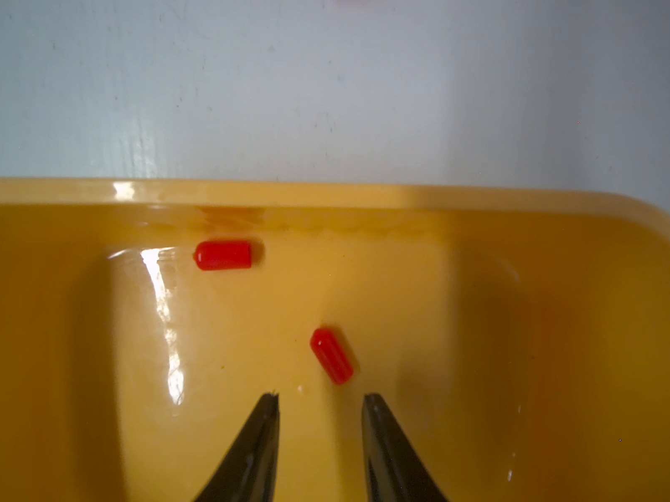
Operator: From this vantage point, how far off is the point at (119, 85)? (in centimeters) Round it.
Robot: 11 centimeters.
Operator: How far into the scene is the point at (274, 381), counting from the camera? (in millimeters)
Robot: 130 millimeters.
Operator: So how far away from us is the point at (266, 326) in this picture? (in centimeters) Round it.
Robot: 13 centimeters.
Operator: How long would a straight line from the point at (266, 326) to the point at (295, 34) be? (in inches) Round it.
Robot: 5 inches.
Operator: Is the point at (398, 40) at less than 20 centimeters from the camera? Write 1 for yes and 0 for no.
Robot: 1
